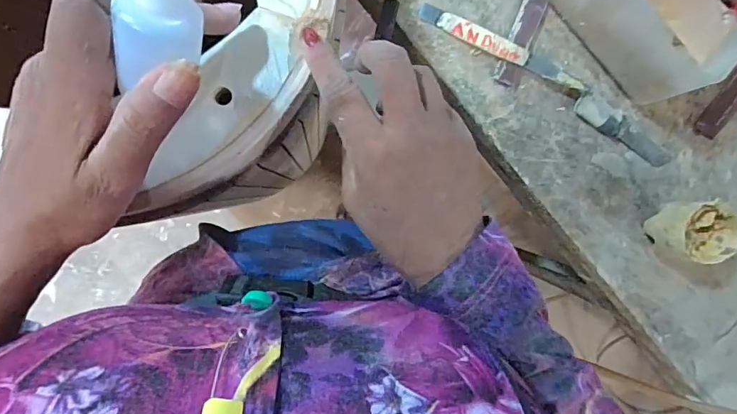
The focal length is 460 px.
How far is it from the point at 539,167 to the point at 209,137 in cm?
30.0

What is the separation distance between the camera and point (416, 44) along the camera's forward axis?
41.1 centimetres

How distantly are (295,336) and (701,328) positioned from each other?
17.54 inches

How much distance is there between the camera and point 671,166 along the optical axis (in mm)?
446

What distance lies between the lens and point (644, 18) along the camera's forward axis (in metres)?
0.36

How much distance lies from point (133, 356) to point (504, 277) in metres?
0.18

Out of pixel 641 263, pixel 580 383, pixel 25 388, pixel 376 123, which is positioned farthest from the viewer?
pixel 641 263

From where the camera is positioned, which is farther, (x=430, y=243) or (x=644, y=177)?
(x=644, y=177)

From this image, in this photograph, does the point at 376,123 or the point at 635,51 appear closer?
the point at 376,123

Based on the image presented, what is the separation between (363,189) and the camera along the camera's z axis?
0.24 meters

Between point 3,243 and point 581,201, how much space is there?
429 millimetres

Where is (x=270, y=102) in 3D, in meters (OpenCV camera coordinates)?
(-0.057, -0.061, 0.266)

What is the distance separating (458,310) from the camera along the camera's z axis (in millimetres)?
249

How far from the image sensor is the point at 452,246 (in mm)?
250

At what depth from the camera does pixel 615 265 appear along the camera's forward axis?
0.44 metres

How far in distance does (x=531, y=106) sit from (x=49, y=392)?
1.334ft

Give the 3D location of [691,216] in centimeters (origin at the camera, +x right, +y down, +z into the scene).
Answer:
(29.1, 0.8, 40.5)

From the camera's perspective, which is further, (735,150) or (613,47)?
(735,150)

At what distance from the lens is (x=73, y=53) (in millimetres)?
187

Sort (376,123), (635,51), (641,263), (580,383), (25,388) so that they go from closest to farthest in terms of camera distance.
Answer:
(25,388), (376,123), (580,383), (635,51), (641,263)

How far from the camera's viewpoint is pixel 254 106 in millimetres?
265

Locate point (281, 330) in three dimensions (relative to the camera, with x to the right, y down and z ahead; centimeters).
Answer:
(-3.6, 5.2, 19.5)

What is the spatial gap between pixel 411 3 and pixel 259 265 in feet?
0.90
